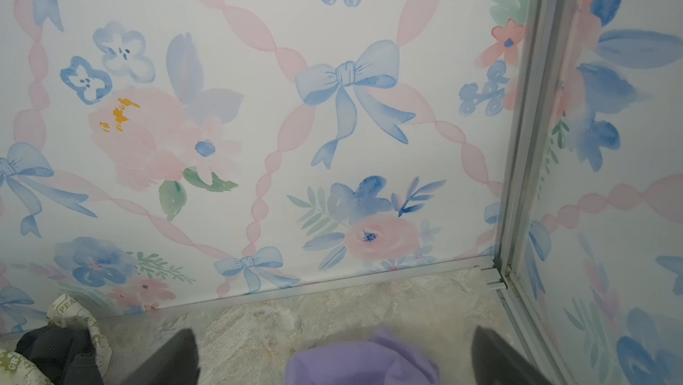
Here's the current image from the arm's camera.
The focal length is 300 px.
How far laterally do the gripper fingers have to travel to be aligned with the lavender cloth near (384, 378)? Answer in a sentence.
I need to move sideways to line up with the lavender cloth near (384, 378), and the move is 7.4 centimeters to the right.

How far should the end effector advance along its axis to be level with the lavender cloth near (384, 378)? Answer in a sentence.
In the gripper's forward direction, the gap from the tips to the lavender cloth near (384, 378) measures 20.4 centimeters.

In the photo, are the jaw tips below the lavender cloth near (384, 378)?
No.

